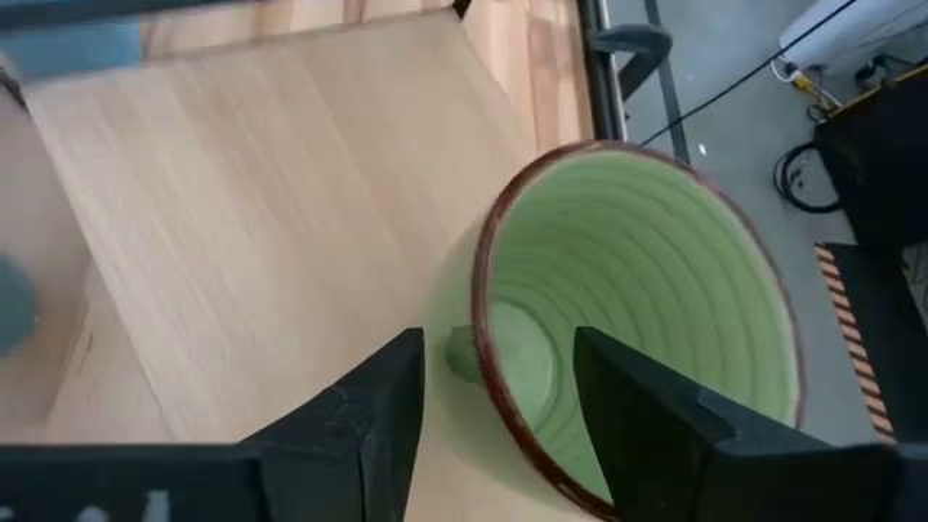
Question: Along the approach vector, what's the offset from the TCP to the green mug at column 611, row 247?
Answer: Roughly 1.8 inches ahead of the tips.

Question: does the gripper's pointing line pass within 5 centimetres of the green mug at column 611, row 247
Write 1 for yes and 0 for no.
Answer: 1

